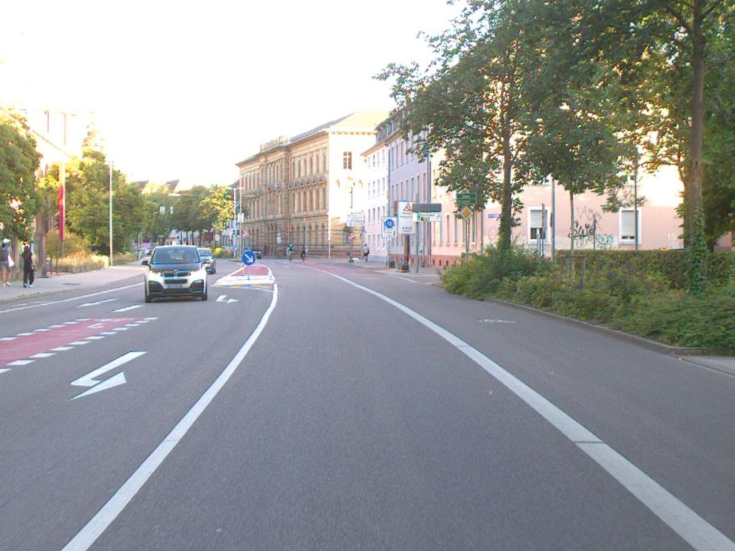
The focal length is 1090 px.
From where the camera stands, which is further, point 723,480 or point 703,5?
point 703,5

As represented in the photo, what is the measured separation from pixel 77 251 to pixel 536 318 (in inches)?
1934

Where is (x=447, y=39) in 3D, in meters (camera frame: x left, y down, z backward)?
(-2.51, -7.04, -33.71)

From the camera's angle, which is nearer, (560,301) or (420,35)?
(560,301)

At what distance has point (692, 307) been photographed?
1777 cm

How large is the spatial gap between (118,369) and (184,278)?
17.9 metres

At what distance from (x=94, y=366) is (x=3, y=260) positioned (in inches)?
1157

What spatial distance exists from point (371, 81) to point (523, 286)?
8.62 meters

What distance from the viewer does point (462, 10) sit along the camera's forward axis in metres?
35.6

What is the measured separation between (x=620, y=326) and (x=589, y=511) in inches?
558

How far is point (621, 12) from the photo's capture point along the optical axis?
18661 millimetres

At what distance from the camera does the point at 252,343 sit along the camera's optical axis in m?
17.4

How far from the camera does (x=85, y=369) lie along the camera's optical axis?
45.3 feet

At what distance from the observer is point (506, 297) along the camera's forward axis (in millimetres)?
32646

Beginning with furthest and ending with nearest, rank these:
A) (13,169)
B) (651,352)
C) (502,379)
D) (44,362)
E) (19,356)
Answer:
(13,169)
(651,352)
(19,356)
(44,362)
(502,379)

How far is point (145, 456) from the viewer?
8.06m

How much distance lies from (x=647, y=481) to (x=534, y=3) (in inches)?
507

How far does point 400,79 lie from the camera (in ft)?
113

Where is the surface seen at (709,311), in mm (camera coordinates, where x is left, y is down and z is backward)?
(-5448, 540, -17294)

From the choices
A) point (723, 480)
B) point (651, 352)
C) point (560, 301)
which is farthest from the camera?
point (560, 301)

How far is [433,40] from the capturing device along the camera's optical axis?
1408 inches

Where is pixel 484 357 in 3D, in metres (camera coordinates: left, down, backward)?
(-1.66, 1.10, -15.43)
